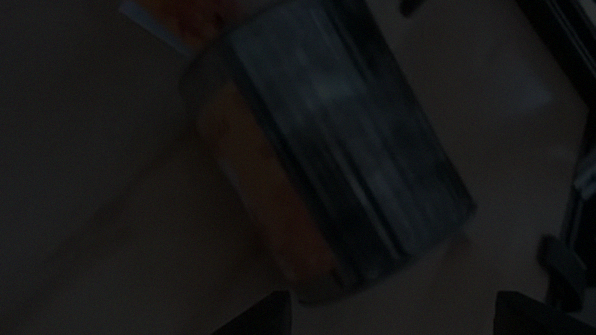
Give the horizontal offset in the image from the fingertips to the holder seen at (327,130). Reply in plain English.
From here, 0.016 metres left.
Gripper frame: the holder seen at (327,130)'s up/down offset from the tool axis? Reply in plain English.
That's 0.032 metres up, gripper frame.
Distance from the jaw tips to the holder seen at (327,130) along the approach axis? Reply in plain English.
Roughly 0.050 metres ahead of the tips.
